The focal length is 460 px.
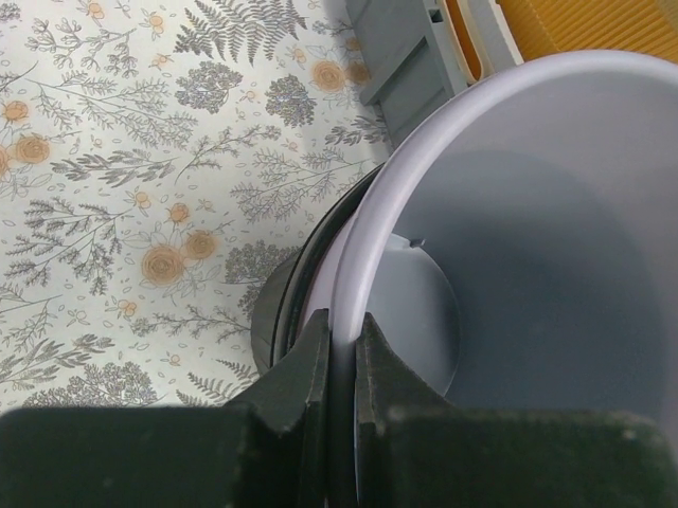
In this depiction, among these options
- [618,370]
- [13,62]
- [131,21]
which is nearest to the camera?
[618,370]

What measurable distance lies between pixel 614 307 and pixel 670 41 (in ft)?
0.675

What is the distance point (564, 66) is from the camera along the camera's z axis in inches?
5.75

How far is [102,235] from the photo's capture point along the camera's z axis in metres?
0.442

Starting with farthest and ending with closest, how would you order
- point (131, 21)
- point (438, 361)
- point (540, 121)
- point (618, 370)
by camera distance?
point (131, 21) → point (438, 361) → point (618, 370) → point (540, 121)

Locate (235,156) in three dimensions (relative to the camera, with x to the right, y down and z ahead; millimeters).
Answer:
(-111, -105, 494)

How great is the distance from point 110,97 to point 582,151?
1.442 ft

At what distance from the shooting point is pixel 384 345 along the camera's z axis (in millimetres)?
109

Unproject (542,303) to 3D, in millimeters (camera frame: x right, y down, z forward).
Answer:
(127, 31, 278)

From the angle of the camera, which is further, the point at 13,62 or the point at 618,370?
the point at 13,62

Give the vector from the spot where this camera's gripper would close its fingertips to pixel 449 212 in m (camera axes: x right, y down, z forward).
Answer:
(0.062, -0.045, 0.114)

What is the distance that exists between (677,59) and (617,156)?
189 mm

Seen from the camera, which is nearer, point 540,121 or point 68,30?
point 540,121

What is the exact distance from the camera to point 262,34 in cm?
52.4

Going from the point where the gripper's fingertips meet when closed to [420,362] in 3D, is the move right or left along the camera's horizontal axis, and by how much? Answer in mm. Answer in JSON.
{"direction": "right", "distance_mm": 50}

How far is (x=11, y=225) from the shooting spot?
16.51 inches

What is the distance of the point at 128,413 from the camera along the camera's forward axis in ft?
0.111

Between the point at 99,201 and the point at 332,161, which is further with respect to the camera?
the point at 332,161

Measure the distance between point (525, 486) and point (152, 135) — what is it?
19.82 inches

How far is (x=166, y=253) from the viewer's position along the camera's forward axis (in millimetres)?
459

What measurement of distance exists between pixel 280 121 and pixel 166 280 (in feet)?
0.703

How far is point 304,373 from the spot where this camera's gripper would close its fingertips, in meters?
0.059

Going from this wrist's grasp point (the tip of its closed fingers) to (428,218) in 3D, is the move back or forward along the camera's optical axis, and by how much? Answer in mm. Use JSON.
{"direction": "forward", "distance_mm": 120}

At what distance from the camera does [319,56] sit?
1.783ft

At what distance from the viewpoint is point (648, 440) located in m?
0.032

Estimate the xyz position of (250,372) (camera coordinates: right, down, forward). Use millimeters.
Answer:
(-91, 121, 468)

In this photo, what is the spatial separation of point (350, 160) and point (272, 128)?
9.6 centimetres
